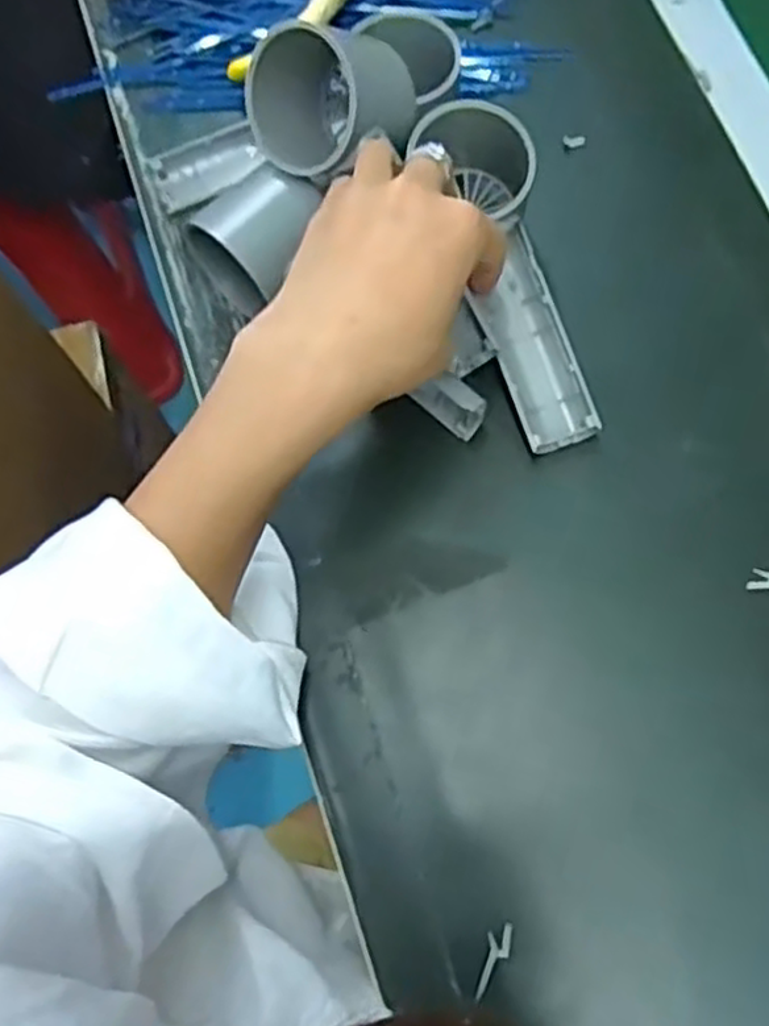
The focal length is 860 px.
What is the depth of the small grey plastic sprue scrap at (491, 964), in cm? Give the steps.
Endpoints: (511, 924), (475, 1000)
Real span: about 3.3 cm
Apparent span = sqrt((511 - 475)^2 + (1000 - 924)^2) = 84 px
Distance from the camera = focal length * real span / apparent span = 860 * 3.3 / 84 = 33.8 cm
